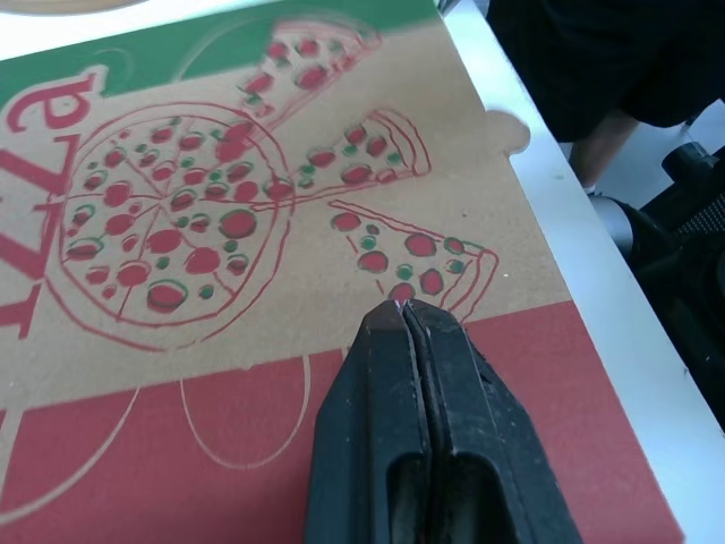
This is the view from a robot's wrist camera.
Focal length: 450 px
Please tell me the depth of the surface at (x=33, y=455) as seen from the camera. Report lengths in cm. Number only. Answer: 9.7
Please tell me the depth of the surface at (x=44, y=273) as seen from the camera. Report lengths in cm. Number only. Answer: 12.4
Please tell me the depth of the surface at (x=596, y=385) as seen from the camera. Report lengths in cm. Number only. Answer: 9.4
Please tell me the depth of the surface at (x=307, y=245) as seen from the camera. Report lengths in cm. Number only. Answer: 12.2
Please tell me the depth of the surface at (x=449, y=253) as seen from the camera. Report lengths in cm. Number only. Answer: 11.6
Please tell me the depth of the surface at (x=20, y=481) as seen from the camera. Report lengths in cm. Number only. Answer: 9.5
